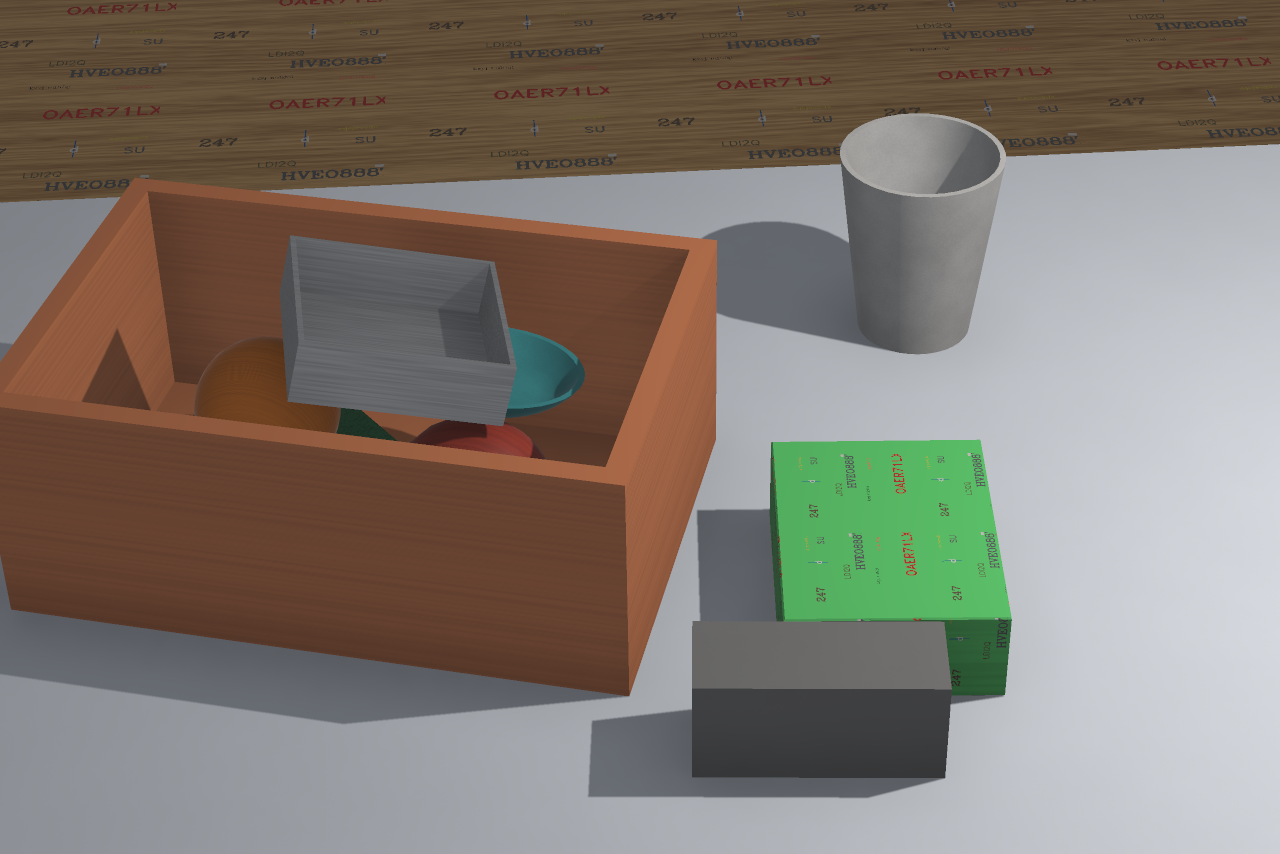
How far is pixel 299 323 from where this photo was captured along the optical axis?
1.20 m

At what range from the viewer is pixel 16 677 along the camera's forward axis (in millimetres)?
1216

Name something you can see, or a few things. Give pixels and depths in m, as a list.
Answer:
- cup [918,234]: 1.361 m
- block [820,699]: 1.129 m

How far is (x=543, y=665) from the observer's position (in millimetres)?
1201

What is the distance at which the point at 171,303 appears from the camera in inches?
53.93

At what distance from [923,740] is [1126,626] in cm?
14.6

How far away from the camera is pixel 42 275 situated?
1.49 metres

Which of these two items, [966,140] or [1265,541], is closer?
[1265,541]

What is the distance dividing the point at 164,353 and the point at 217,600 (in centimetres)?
20.5

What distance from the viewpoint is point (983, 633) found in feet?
3.85

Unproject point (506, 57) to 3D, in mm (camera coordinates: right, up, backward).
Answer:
(-178, 491, -3530)

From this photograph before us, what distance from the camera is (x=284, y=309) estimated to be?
1250 mm

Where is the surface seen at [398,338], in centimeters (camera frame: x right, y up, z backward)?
(-11.5, 4.2, -126.1)

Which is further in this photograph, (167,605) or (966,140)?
(966,140)

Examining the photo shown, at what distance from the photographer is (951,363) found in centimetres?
141.0

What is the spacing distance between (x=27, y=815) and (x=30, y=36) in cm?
261.0

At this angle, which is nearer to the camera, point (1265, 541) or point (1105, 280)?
point (1265, 541)

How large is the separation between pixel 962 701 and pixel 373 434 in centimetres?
32.0
